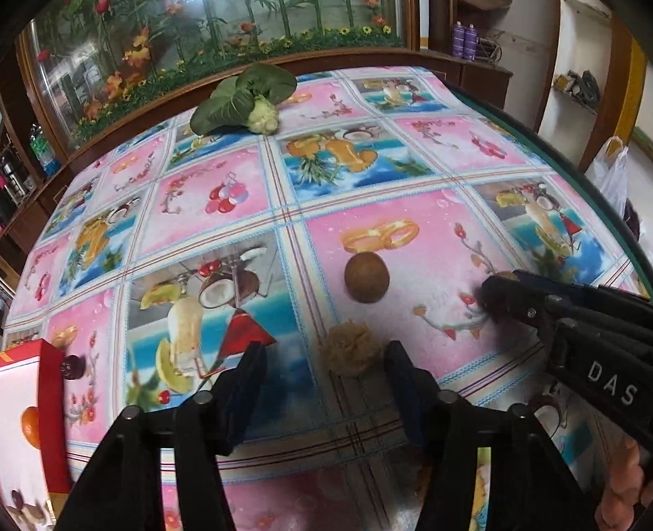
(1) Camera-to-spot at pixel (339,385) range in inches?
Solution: 4.6 inches.
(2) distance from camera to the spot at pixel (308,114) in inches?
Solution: 12.2 inches.
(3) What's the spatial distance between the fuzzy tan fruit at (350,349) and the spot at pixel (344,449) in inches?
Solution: 1.9 inches.
